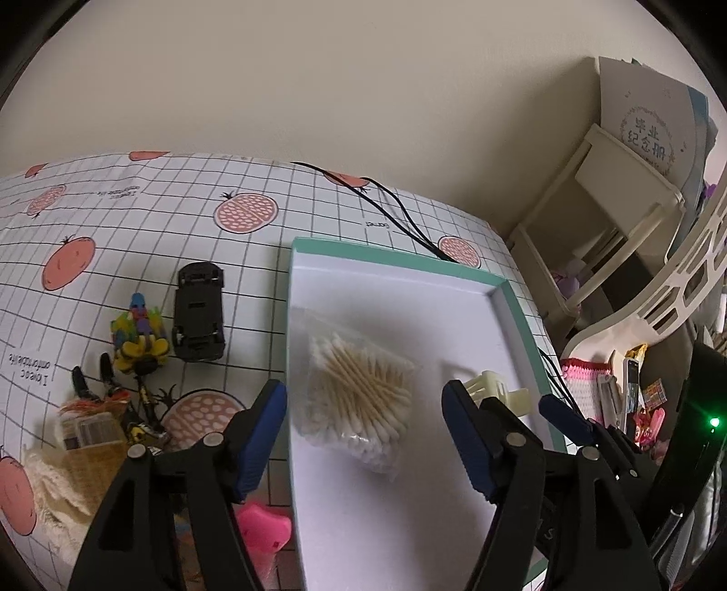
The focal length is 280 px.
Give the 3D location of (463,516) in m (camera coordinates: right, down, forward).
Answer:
(0.073, 0.146, 0.152)

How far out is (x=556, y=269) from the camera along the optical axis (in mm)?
501

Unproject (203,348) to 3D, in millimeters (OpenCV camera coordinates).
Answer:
(-92, 21, 143)

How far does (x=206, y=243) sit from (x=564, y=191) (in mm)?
574

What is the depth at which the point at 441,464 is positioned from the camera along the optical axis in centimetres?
17.1

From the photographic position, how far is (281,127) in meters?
0.31

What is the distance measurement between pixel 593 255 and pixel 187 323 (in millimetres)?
846

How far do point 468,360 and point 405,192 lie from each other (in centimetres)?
26.3

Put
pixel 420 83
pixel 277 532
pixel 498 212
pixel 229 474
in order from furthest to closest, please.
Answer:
1. pixel 498 212
2. pixel 420 83
3. pixel 277 532
4. pixel 229 474

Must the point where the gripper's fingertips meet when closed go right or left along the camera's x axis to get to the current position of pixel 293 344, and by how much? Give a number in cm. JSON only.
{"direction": "left", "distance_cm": 4.1}

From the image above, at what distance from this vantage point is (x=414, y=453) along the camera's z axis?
171 millimetres

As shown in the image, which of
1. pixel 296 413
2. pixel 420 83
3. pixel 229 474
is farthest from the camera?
pixel 420 83

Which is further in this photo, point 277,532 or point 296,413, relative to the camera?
point 296,413

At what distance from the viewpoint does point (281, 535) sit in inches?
3.85

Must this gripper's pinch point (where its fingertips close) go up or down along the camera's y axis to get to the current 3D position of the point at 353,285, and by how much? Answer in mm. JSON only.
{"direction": "up", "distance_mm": 57}

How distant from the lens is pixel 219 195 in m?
0.25

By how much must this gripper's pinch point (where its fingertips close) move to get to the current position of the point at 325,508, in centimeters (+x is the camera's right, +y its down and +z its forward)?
(-2.1, 8.0, 0.2)

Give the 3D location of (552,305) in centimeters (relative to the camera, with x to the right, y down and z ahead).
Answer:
(31.2, -1.2, 38.0)

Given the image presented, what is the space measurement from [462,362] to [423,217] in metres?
0.21

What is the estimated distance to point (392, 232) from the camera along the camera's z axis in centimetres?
30.8

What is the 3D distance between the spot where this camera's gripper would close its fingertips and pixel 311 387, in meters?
0.03

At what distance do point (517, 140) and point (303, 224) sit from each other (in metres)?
0.38

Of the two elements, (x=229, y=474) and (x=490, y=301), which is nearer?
(x=229, y=474)

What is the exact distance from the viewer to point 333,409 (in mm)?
145

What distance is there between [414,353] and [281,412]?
0.14m

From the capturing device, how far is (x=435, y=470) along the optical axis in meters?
0.17

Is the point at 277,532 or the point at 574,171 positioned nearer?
the point at 277,532
